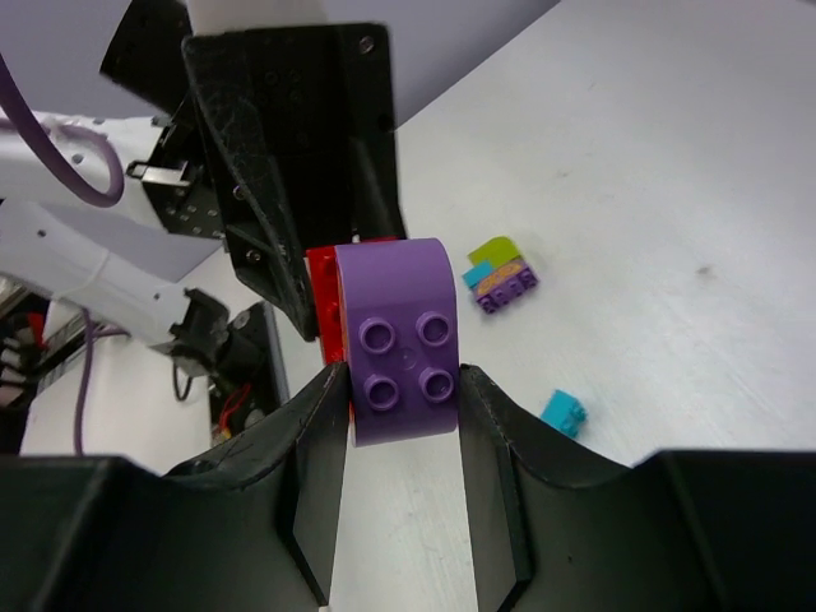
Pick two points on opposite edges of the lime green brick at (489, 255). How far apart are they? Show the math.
True span ≈ 4.6 cm
Endpoints: (473, 264), (514, 243)
Span in the image = √((514 − 473)² + (264 − 243)²) = 46 px
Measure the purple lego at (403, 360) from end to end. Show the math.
True span ≈ 5.6 cm
Endpoints: (393, 243), (410, 437)
Span in the image = √((410 − 393)² + (437 − 243)²) = 195 px
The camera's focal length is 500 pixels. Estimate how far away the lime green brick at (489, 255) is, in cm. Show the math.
Distance = focal length × true span / span in the image = 500 × 4.6 / 46 = 50.0 cm
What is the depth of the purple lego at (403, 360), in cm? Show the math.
Distance = focal length × true span / span in the image = 500 × 5.6 / 195 = 14.4 cm
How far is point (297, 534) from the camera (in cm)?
8.1
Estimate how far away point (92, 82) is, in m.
0.640
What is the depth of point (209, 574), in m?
0.055
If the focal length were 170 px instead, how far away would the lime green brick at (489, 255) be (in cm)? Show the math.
Distance = focal length × true span / span in the image = 170 × 4.6 / 46 = 17.0 cm
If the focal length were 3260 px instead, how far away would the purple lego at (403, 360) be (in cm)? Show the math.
Distance = focal length × true span / span in the image = 3260 × 5.6 / 195 = 93.6 cm
